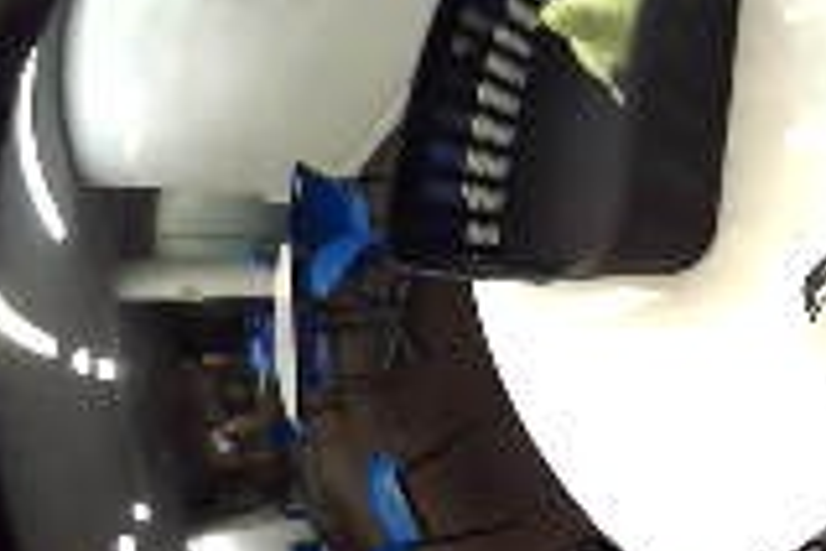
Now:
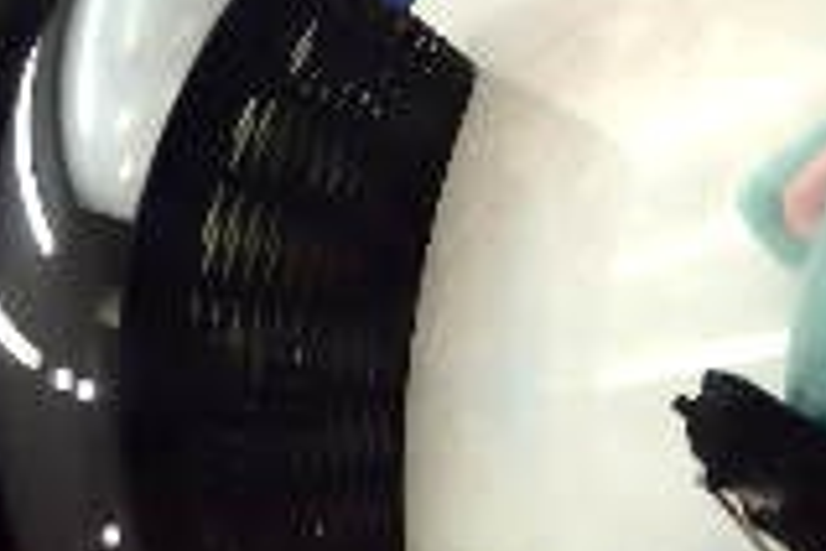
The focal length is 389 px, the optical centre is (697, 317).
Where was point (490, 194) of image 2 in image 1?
[797, 16]
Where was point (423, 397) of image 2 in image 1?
[749, 117]
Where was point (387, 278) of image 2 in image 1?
[728, 49]
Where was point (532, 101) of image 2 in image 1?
out of view
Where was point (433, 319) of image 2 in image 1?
[756, 76]
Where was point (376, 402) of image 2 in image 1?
[721, 115]
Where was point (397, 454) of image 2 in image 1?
[723, 154]
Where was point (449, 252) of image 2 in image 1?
[764, 43]
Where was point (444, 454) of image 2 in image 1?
[776, 140]
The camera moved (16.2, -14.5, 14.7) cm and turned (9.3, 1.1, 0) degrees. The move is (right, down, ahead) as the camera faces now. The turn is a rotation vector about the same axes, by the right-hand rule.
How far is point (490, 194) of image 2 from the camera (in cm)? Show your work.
In image 1: (797, 16)
Lens distortion: too large to triangulate
Depth ≈ 14.8 cm
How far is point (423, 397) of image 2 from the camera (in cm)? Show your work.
In image 1: (749, 117)
Lens distortion: too large to triangulate
Depth ≈ 15.6 cm
